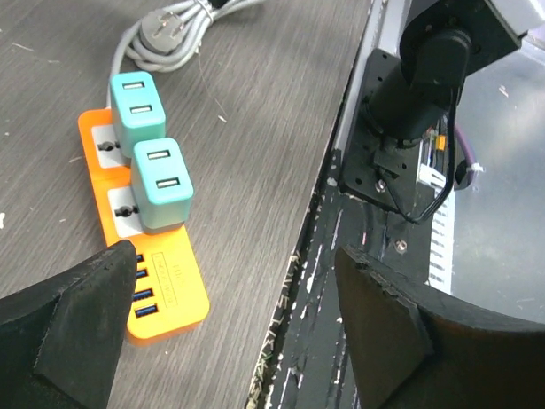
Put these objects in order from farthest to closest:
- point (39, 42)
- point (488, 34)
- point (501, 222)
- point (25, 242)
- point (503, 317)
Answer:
point (501, 222) → point (39, 42) → point (488, 34) → point (25, 242) → point (503, 317)

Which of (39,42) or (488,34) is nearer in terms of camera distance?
(488,34)

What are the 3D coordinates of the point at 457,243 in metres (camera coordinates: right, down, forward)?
(0.165, 0.035, 0.356)

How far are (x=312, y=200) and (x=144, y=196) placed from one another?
0.542ft

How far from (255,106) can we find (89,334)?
283mm

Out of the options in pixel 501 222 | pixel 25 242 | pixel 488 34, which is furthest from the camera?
pixel 501 222

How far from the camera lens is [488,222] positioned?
1.254 feet

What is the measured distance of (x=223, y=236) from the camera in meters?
0.282

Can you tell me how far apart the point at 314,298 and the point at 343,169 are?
0.119 m

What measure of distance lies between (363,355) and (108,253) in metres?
0.087

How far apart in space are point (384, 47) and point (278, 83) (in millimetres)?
167

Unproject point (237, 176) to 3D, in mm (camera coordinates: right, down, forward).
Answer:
(-29, -22, 309)

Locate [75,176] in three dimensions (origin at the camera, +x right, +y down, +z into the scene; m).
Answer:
(-0.140, -0.020, 0.262)

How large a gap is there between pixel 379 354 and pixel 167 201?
130 mm

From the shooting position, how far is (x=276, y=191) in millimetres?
316

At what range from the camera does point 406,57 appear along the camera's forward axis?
297mm

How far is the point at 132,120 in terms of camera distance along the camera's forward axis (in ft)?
0.687

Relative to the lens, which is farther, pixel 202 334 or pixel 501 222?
pixel 501 222

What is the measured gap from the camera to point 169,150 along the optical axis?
20.9 cm

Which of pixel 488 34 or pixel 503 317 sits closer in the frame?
pixel 503 317

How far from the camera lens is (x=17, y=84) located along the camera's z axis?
10.87 inches

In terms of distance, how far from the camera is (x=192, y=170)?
0.975 ft

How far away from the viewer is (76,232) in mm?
245
